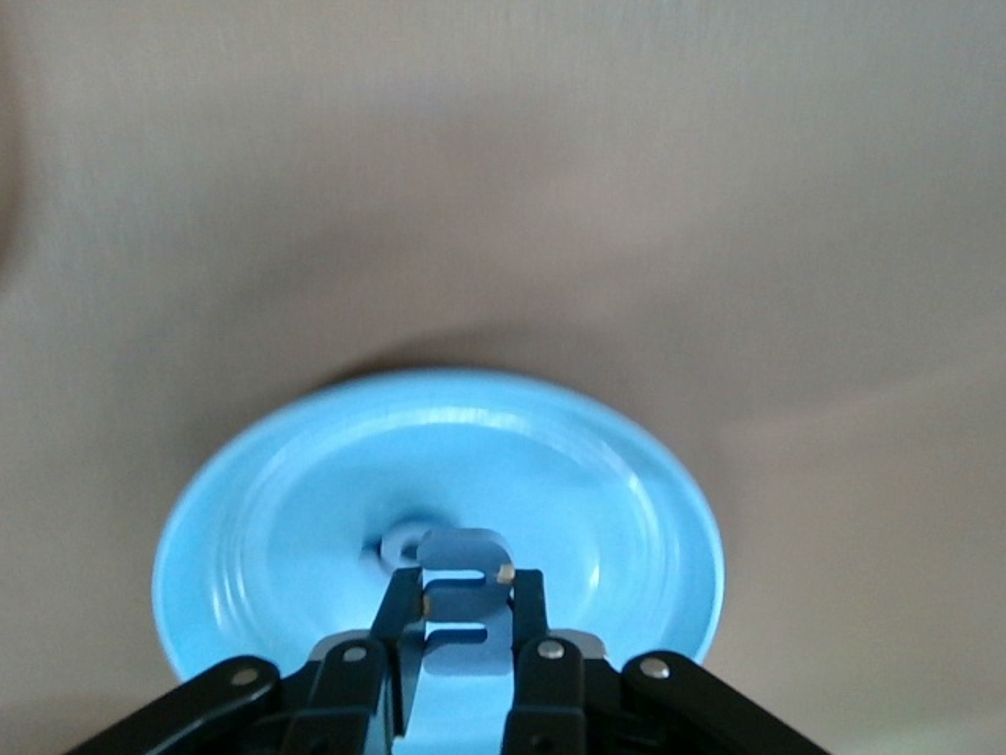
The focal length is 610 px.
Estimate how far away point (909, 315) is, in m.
0.20
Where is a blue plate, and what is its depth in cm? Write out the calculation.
Position in the image: (268, 567)
Opposite edges: (166, 528), (708, 512)
Size in pixels = √((708 − 166)² + (528 − 512)²) = 542 px
Physical size ≈ 17.2 cm
Distance from the camera = focal length × physical size ÷ size in pixels = 610 × 17.2 ÷ 542 = 19.4 cm
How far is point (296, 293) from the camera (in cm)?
18.5
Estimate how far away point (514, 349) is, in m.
0.20
